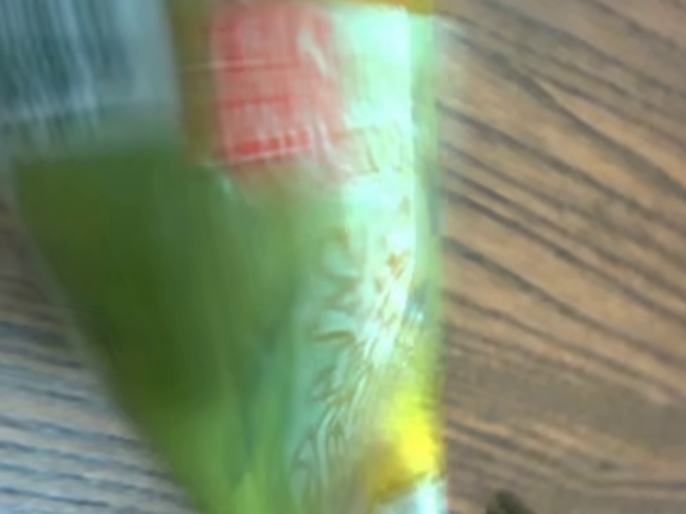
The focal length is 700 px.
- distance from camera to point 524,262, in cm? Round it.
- That's 14 cm.
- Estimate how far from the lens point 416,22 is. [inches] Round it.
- Estimated at 5 in.
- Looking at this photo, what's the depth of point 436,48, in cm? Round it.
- 13 cm or so.
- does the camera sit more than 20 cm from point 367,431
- No
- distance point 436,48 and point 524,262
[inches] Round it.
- They're about 2 in apart.
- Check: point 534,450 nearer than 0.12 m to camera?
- No
